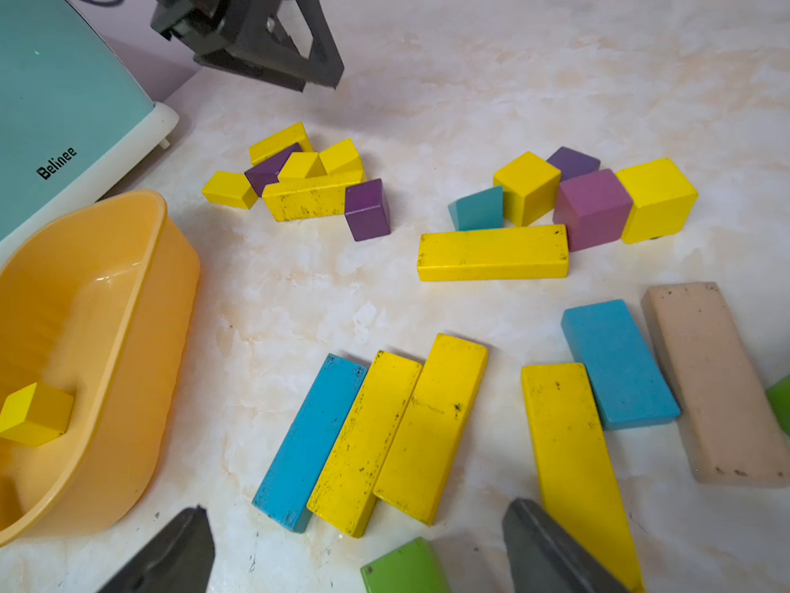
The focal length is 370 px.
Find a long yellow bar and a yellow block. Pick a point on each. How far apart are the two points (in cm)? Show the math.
Long yellow bar: pixel (413, 478), depth ≈ 18.1 cm
Yellow block: pixel (340, 501), depth ≈ 18.7 cm
Offset across the image ≈ 3.9 cm
Depth offset = 18.7 - 18.1 = 0.6 cm
Distance = sqrt(offset across the image^2 + depth offset^2) = sqrt(3.9^2 + 0.6^2) = 3.9 cm
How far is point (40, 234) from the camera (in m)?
0.324
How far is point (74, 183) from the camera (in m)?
0.415
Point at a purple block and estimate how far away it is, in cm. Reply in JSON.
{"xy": [592, 209], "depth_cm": 21.1}
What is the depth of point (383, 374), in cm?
21.5
